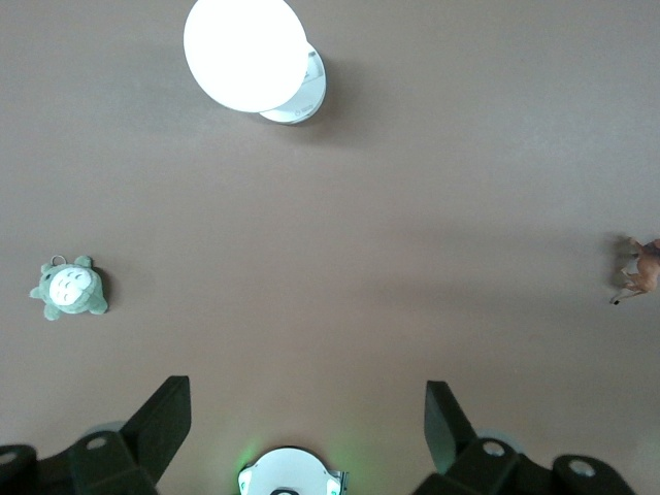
- nearer item, the spot at [186, 364] vs the spot at [177, 438]: the spot at [177, 438]
- nearer item, the spot at [406, 444] vs the spot at [442, 164]: the spot at [442, 164]
- camera range to the spot at [265, 361]: 69 cm
- distance camera to the spot at [430, 217]: 63 cm
- the spot at [466, 323] z distance from camera: 67 cm
- real distance the spot at [430, 217] to the spot at [442, 164]: 8 cm
